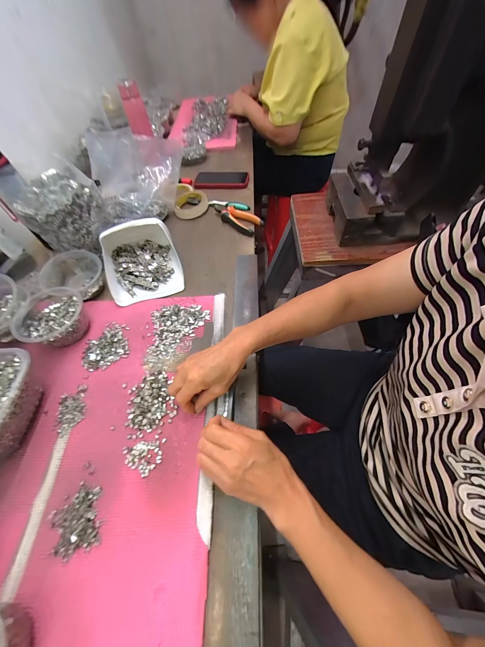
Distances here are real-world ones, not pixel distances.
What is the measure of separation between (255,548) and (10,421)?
37.0 cm

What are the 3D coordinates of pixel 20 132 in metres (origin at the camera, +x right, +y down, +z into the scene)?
(-0.654, -0.562, 0.714)

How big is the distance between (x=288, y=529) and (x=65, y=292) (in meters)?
0.523

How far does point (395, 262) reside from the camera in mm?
332

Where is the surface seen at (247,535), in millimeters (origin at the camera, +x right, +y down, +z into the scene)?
(7, 262, 300)

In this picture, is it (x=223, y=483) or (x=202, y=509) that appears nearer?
(x=223, y=483)

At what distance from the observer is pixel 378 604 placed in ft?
0.735

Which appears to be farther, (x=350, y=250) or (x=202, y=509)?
(x=350, y=250)

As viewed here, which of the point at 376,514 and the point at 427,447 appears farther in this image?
the point at 376,514

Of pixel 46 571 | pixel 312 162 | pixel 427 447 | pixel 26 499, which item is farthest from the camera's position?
pixel 312 162

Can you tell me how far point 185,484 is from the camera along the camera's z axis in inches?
12.88

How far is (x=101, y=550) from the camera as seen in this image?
0.294 meters

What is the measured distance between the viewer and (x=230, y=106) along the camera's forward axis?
43.00 inches

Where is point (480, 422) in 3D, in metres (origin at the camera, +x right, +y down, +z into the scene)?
(0.204, 0.085, 0.208)

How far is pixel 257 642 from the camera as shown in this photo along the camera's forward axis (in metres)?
0.252

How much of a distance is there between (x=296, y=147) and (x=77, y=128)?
30.74 inches

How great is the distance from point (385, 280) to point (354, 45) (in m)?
1.586

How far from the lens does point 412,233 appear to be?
584mm

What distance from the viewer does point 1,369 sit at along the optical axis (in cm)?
37.9

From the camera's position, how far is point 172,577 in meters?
0.277

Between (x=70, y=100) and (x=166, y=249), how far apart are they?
2.004ft

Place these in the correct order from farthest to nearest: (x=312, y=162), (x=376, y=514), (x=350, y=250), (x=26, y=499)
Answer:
1. (x=312, y=162)
2. (x=350, y=250)
3. (x=376, y=514)
4. (x=26, y=499)

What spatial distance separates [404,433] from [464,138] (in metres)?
0.548
